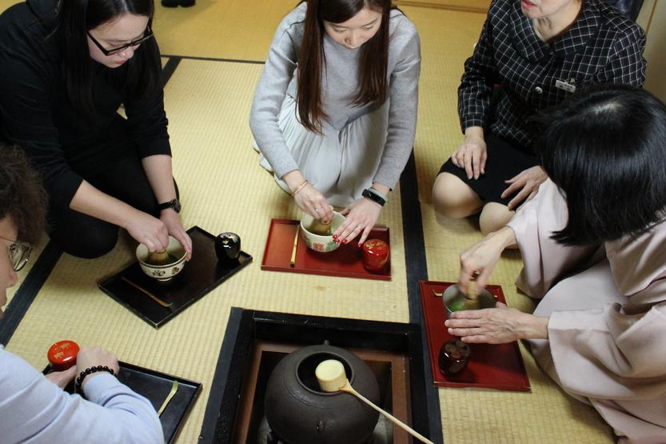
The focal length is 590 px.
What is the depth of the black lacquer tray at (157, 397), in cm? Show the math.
Opposite edges: (117, 376), (197, 399)
Real span ≈ 20.7 cm
Span in the image = sqrt((197 - 117)^2 + (399 - 376)^2) = 83 px
Distance = focal length * real span / span in the image = 590 * 20.7 / 83 = 147.1 cm
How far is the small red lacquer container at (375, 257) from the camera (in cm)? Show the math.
Opposite edges: (375, 238), (375, 272)
Real span ≈ 10.8 cm
Span in the image = 272 - 238 = 34 px
Distance = focal length * real span / span in the image = 590 * 10.8 / 34 = 187.4 cm
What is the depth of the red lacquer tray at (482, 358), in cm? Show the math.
Opposite edges: (420, 282), (530, 390)
Real span ≈ 41.9 cm
Span in the image = sqrt((530 - 420)^2 + (390 - 282)^2) = 154 px
Distance = focal length * real span / span in the image = 590 * 41.9 / 154 = 160.5 cm
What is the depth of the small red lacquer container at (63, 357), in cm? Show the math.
Opposite edges: (46, 353), (78, 353)
Real span ≈ 7.3 cm
Span in the image = 78 - 46 = 32 px
Distance = focal length * real span / span in the image = 590 * 7.3 / 32 = 134.6 cm
